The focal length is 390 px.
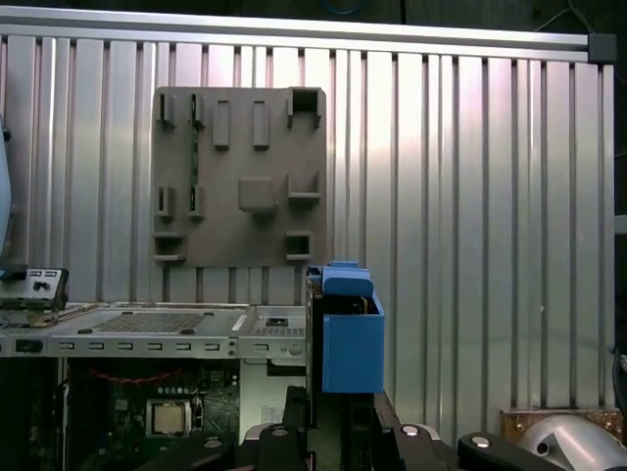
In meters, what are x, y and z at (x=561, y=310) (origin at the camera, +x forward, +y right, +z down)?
(0.497, 0.321, 0.091)

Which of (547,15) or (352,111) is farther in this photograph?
(547,15)

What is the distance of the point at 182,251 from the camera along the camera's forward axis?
450mm

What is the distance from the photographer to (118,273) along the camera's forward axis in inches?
18.12

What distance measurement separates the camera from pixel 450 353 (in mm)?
488

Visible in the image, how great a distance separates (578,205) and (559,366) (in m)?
0.210

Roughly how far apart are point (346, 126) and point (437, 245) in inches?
7.45

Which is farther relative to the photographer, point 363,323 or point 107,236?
point 107,236

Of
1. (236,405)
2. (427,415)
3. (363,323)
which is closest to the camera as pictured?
(363,323)

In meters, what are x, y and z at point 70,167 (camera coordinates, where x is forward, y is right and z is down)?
(0.458, -0.291, -0.087)

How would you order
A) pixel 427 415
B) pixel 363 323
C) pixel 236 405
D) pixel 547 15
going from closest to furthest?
pixel 363 323 < pixel 236 405 < pixel 427 415 < pixel 547 15

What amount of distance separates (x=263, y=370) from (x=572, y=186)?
45.8 cm

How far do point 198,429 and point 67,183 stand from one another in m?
0.328

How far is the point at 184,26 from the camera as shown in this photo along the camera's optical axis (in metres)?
0.473

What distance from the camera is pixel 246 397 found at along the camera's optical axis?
31.5 cm

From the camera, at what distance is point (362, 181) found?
486 mm

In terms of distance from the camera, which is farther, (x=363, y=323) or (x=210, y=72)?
(x=210, y=72)

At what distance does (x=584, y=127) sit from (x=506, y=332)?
0.947 feet

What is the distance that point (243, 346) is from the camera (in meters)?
0.301

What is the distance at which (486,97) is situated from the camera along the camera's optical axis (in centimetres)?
49.8

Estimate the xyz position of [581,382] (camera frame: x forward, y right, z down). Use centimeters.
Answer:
(49.6, 34.7, 18.4)

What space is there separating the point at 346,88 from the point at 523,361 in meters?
0.414

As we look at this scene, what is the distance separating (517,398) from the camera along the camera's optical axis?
19.33 inches
